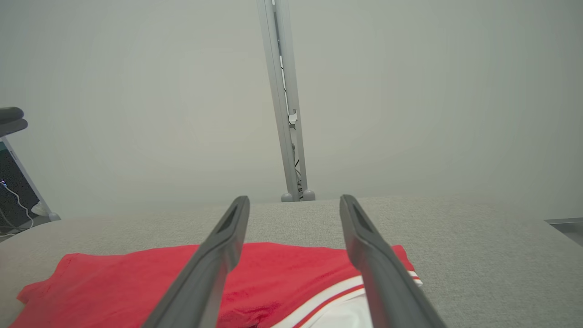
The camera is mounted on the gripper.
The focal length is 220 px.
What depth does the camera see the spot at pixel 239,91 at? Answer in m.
approx. 0.617 m
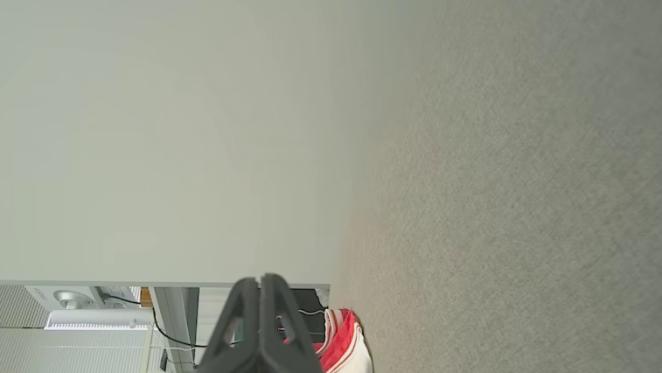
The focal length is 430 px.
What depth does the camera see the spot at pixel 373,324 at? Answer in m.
approx. 0.429 m
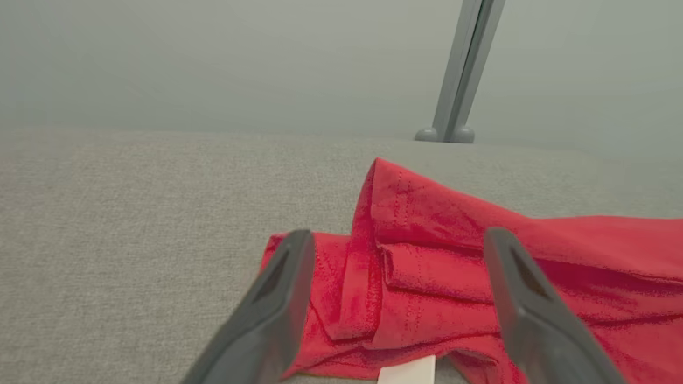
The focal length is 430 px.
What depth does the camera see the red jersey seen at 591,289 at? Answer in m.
approx. 0.202 m
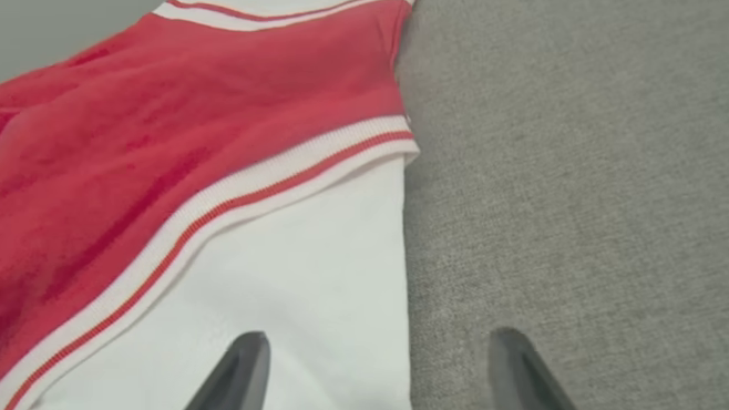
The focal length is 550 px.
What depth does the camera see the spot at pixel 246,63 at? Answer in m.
approx. 0.184 m
